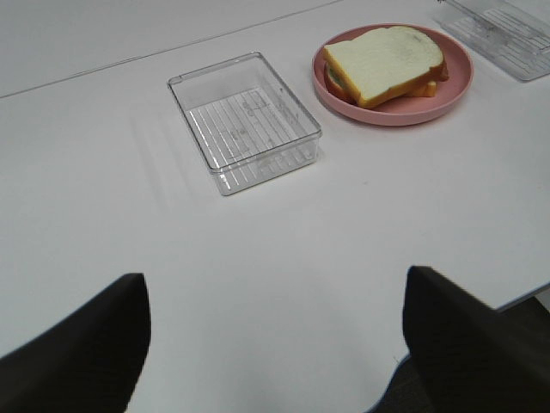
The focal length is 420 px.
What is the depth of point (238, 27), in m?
0.73
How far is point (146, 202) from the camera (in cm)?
48.1
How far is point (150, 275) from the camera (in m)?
0.42
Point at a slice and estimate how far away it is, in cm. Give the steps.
Position in the image: (381, 64)
Edge pixels: (341, 79), (434, 43)
Apparent size = sqrt((434 - 341)**2 + (79 - 43)**2) = 100 px
True size ~ 13.6 cm
Depth = focal length * true size / apparent size = 420 * 13.6 / 100 = 57.1 cm
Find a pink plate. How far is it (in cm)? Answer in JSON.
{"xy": [400, 111], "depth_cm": 54.2}
